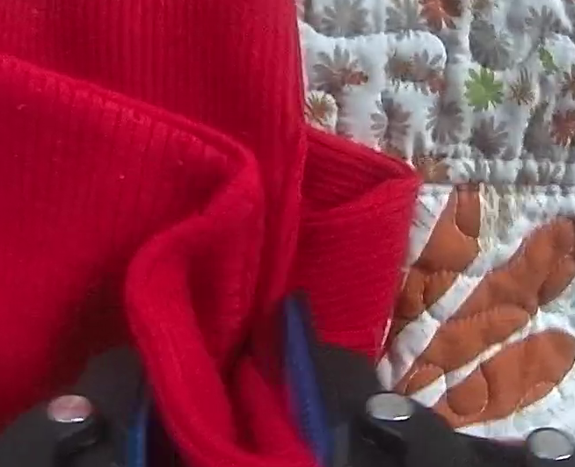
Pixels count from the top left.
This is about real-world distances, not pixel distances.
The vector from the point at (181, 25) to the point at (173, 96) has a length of 0.017 m.
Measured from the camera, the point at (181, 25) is 0.117 m away.
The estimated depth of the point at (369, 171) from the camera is 0.146 m.
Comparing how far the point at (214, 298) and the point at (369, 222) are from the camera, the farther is the point at (369, 222).
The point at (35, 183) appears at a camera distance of 0.114 m.
